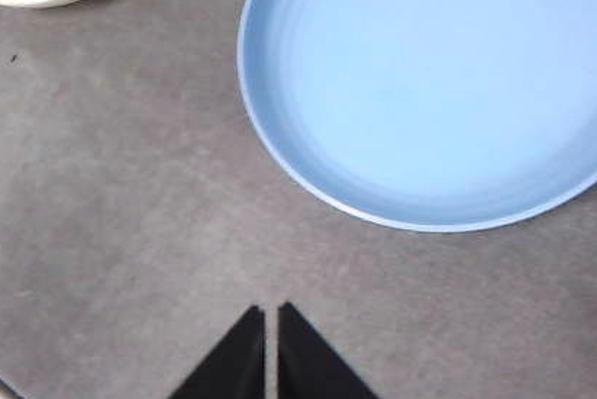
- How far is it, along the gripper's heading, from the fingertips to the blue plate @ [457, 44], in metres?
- 0.223 m
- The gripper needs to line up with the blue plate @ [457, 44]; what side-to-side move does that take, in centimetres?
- Right by 9.4 cm
